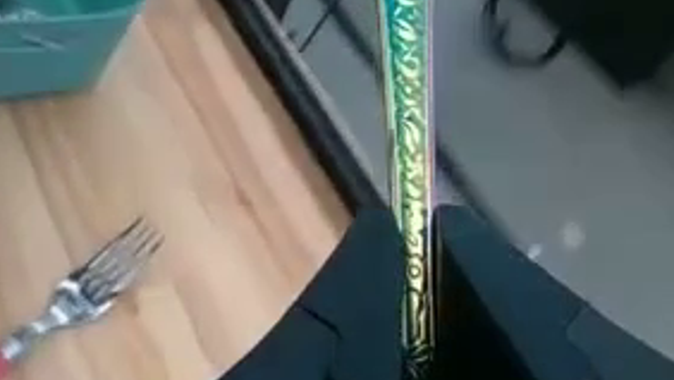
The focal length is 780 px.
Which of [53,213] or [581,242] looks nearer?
[53,213]

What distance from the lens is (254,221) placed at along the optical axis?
48.6 centimetres

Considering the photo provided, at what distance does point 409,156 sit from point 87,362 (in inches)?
12.97

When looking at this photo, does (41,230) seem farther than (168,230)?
No

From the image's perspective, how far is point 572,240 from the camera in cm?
193.7

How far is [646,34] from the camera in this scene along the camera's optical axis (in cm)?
230.3

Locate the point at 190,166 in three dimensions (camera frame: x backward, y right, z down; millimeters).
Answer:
(-490, -92, -16)

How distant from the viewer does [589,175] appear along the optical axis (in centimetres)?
212.8

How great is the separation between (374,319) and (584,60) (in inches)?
101.31

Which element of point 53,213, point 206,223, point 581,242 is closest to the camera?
point 53,213

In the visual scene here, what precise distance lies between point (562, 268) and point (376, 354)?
188.7 cm

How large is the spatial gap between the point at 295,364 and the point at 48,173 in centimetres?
41.5

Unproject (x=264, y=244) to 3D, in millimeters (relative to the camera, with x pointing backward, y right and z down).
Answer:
(-479, -44, 32)

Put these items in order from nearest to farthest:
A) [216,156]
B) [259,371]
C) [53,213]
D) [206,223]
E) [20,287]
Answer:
[259,371] < [20,287] < [53,213] < [206,223] < [216,156]

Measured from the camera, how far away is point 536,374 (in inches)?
2.50

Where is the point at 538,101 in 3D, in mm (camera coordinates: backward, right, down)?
(-2246, 593, -261)

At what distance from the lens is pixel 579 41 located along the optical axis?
242.5 cm

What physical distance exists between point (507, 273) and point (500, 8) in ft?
8.270

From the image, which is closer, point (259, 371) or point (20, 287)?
point (259, 371)

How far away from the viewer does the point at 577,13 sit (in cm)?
238.3

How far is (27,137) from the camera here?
0.455m

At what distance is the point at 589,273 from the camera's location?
189.2cm

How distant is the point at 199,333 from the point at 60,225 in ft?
0.316
